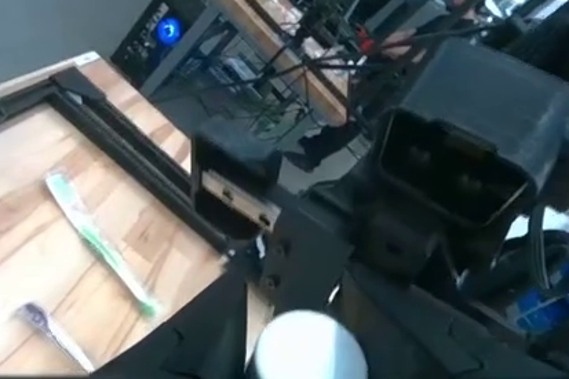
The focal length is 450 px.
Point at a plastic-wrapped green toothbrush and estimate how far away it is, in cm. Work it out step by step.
Pixel: (69, 200)
Edges: (49, 173), (152, 316)
Size in the image = √((152 - 49)² + (316 - 173)²) = 176 px
Physical size ≈ 19.6 cm
Depth = focal length × physical size / size in the image = 450 × 19.6 / 176 = 50.1 cm
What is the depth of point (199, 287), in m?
0.560
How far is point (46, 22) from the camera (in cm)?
222.3
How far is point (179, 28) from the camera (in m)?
2.220
